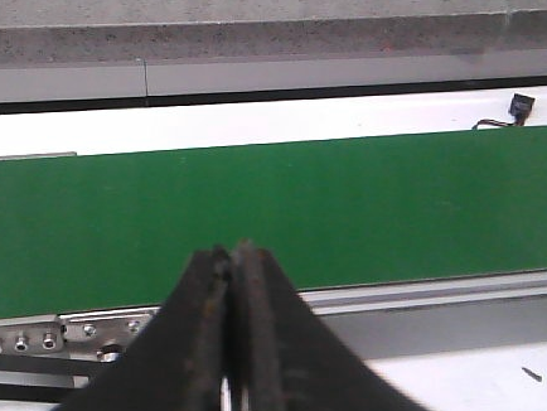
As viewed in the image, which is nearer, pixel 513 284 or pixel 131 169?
pixel 513 284

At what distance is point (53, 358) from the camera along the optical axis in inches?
13.42

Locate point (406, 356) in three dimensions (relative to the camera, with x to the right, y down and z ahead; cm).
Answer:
(8.7, 9.9, 43.0)

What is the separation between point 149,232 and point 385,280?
150 mm

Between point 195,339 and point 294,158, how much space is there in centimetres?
39.1

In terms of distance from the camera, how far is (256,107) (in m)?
0.648

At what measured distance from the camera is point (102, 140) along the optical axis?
1.925ft

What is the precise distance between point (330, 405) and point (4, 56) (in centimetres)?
59.0

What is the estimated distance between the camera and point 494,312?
46.3 cm

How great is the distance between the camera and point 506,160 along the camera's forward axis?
480 mm

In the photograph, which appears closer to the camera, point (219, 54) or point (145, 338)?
point (145, 338)

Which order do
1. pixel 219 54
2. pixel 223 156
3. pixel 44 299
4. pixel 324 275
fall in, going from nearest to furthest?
pixel 44 299, pixel 324 275, pixel 223 156, pixel 219 54

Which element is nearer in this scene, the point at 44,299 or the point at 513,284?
the point at 44,299

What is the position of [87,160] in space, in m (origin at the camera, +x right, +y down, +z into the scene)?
(-0.138, -0.033, 0.451)

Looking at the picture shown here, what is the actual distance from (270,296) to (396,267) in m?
0.304

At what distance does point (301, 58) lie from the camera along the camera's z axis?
64.2 centimetres

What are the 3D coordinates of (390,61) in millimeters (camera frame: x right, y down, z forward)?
(125, -155, 665)

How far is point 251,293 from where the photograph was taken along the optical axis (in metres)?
0.098

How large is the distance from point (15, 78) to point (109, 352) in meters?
0.352

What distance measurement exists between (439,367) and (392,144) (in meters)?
0.165

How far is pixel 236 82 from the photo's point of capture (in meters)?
0.649

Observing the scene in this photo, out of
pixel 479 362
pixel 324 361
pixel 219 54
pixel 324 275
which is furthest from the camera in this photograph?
pixel 219 54

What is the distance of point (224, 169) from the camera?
0.454 meters
